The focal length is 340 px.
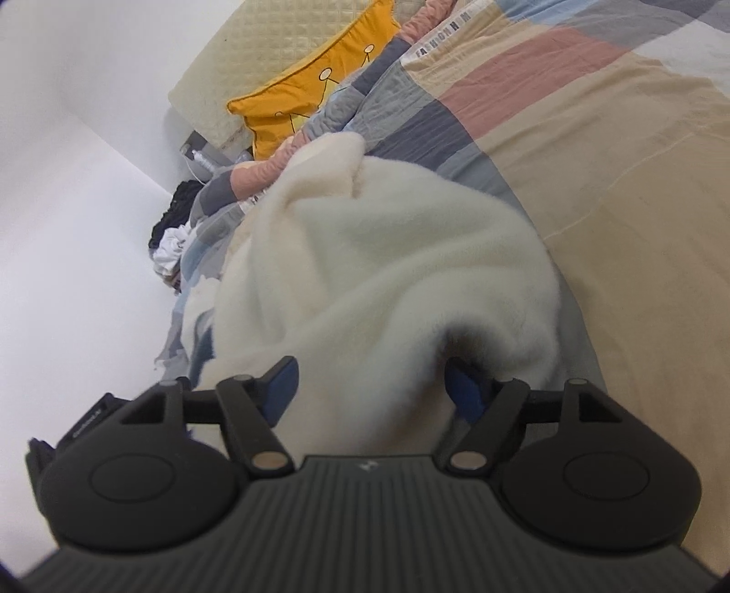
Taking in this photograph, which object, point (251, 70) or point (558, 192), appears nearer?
point (558, 192)

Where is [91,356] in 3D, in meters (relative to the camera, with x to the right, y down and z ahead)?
(-1.041, 0.270, 0.926)

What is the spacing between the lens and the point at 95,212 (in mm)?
1138

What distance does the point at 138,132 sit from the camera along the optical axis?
49.72 inches

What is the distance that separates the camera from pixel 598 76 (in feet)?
0.81

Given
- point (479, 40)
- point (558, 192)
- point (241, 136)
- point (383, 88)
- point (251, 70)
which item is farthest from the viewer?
point (241, 136)

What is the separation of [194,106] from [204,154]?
25.4 centimetres

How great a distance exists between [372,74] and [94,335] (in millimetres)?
1297

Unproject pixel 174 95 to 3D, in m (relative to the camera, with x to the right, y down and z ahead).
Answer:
(-0.822, -0.796, 1.092)

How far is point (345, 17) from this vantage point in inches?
33.93

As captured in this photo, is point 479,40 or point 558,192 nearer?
point 558,192

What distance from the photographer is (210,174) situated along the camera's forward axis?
1373mm

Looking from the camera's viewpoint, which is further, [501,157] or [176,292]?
[176,292]

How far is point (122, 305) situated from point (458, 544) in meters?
1.51

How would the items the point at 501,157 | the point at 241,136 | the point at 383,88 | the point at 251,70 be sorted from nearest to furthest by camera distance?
the point at 501,157, the point at 383,88, the point at 251,70, the point at 241,136

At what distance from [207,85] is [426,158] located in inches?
45.50

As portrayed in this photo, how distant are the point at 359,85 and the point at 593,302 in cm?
71.7

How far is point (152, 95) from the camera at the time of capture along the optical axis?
1.13 m

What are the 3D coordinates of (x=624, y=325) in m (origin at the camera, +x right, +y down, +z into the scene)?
(0.136, 0.022, 0.142)

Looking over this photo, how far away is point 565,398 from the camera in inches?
2.98

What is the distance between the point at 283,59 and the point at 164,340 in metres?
1.21

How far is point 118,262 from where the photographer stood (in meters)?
1.18

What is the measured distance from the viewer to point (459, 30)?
51.2cm
